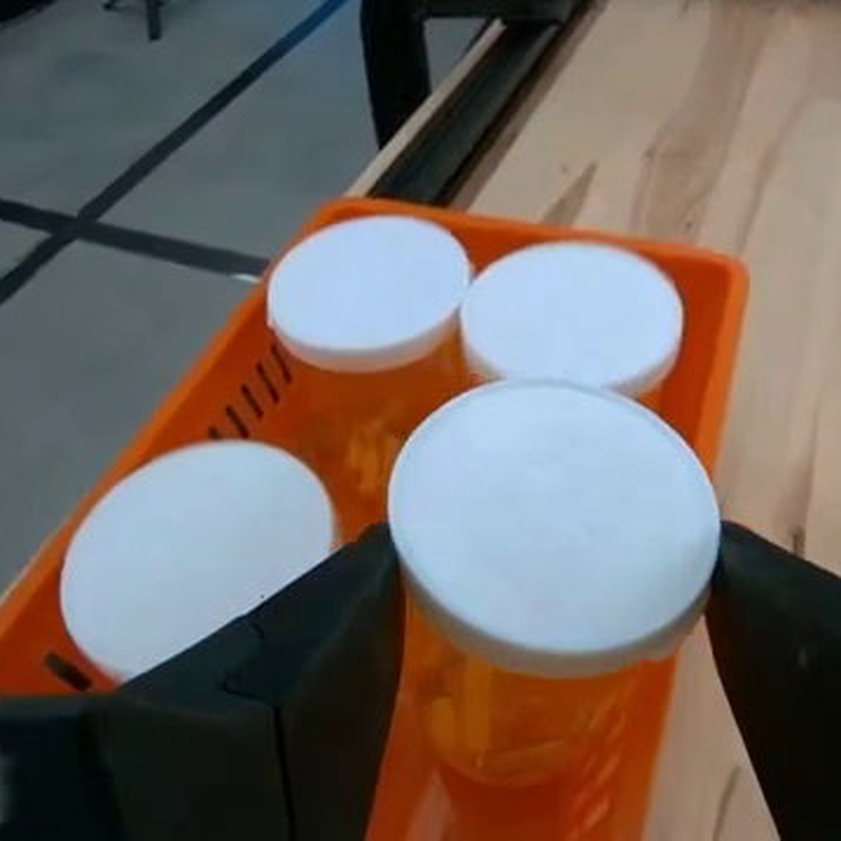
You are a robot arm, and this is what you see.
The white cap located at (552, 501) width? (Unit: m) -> 0.043 m
